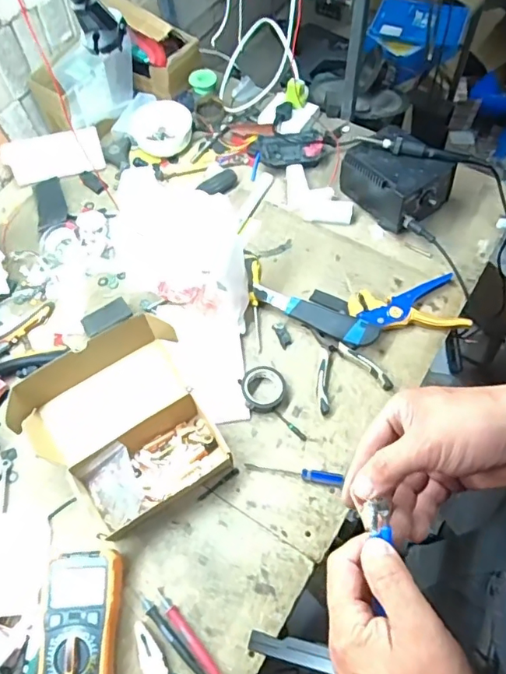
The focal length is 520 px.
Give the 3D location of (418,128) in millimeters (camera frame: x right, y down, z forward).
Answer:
(506, -640, 1599)

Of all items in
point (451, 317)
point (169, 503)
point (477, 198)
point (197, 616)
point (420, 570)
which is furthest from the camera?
point (477, 198)

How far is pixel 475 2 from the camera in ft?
4.284

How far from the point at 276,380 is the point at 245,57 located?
87.6 centimetres

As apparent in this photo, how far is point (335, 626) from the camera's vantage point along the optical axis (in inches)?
13.02

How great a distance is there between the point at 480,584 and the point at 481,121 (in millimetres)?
1822

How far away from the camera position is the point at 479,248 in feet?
2.682

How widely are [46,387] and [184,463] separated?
0.651ft

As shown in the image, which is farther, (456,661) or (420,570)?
(420,570)

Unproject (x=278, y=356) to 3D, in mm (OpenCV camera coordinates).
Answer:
(36, 29, 751)

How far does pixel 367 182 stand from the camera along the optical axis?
32.06 inches

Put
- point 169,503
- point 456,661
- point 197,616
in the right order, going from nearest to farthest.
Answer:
point 456,661, point 197,616, point 169,503

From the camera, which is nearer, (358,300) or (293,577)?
(293,577)

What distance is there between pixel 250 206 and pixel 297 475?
1.498 ft

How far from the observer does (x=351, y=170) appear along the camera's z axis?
0.838m

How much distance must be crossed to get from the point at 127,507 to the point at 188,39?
0.834 metres

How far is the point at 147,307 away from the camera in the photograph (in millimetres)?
805

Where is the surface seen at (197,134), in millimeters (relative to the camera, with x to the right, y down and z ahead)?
(-103, -377, 970)

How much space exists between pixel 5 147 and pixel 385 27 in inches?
33.74

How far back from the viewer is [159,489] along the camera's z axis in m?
0.661

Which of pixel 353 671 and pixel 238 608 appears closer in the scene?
pixel 353 671

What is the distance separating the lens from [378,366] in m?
0.726

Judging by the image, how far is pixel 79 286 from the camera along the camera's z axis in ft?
2.706
